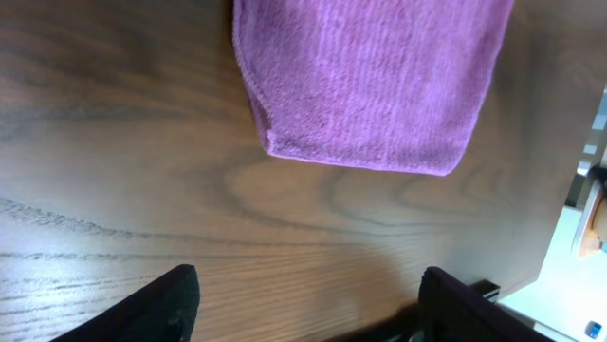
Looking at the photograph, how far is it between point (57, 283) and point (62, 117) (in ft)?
0.277

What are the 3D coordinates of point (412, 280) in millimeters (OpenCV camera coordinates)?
(131, 134, 379)

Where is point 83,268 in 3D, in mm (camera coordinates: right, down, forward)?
(-117, 51, 160)

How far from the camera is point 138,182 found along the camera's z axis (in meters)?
0.166

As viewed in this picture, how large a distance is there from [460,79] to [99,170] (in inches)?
13.14

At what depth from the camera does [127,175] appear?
0.529 ft

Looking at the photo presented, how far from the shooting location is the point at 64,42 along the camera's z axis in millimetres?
133

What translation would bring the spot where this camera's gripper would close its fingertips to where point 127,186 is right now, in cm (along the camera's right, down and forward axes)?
(-9.4, -2.6, 6.7)

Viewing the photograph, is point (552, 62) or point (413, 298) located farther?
point (552, 62)

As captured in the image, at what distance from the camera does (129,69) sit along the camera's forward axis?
0.150 metres

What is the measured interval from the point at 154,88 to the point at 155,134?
0.024 meters

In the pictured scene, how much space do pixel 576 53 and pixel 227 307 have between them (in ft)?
2.200

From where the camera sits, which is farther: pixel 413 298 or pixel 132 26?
pixel 413 298

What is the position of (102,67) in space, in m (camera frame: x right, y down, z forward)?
(-0.095, -0.049, 0.143)

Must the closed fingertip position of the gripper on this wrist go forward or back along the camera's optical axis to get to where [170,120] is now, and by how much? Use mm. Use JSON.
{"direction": "forward", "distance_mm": 71}

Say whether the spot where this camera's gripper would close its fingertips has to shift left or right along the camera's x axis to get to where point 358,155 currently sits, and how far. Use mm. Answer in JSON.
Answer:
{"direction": "right", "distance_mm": 45}

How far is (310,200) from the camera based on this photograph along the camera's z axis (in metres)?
0.244

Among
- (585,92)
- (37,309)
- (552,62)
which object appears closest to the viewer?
(37,309)

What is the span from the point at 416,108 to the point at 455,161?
79 millimetres

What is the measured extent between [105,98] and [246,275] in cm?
14.5

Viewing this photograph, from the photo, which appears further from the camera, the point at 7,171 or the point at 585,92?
the point at 585,92

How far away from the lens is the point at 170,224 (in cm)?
18.2

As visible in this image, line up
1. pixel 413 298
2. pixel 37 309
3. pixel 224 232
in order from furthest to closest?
pixel 413 298 > pixel 224 232 > pixel 37 309

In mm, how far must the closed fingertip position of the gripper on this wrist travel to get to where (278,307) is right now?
177

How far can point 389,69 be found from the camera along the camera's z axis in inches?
10.17

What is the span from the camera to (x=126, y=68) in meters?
0.149

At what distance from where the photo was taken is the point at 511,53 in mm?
382
